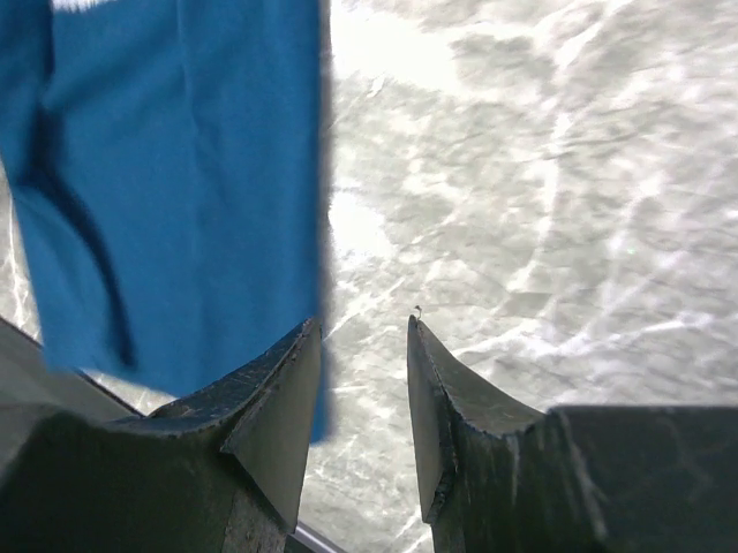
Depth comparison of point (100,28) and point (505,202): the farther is point (100,28).
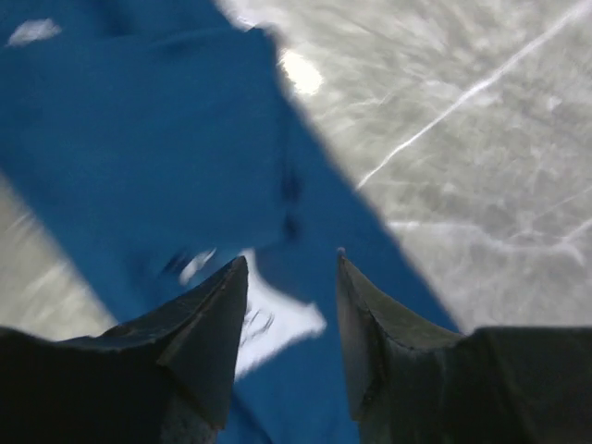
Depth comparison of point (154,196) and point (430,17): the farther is point (154,196).
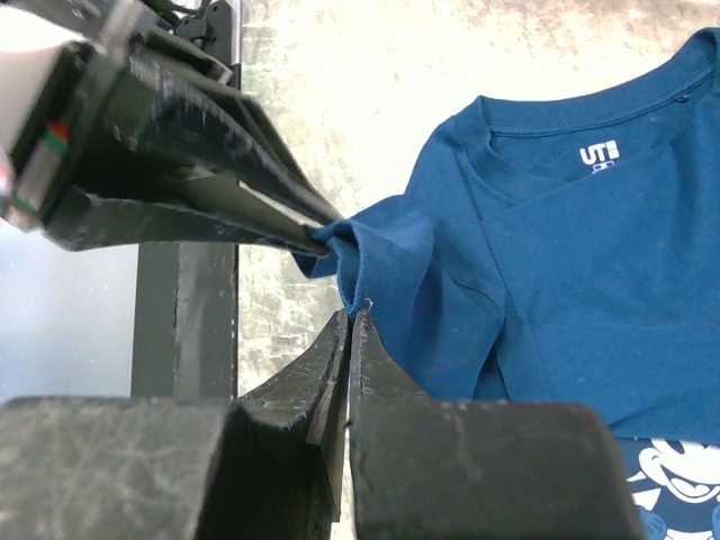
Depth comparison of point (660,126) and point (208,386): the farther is point (208,386).
